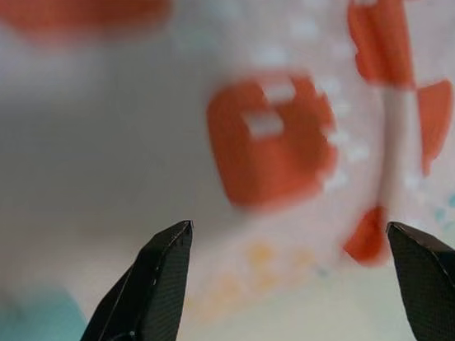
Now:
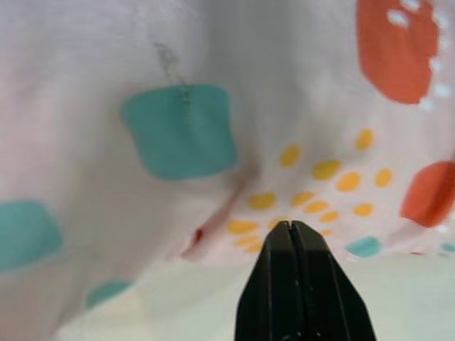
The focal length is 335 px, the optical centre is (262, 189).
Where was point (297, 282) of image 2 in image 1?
on the gripper
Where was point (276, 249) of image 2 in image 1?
on the gripper
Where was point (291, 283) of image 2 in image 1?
on the gripper
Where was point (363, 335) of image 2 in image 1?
on the gripper
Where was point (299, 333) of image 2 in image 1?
on the gripper
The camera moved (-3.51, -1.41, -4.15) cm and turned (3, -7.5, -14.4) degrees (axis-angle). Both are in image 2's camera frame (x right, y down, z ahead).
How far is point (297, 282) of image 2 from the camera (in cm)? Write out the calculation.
Same point in image 1: it moves with the camera, so can't triangulate
Depth by eye ≈ 7.5 cm
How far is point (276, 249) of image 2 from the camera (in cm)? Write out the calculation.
Same point in image 1: it moves with the camera, so can't triangulate
Depth by eye ≈ 8.3 cm
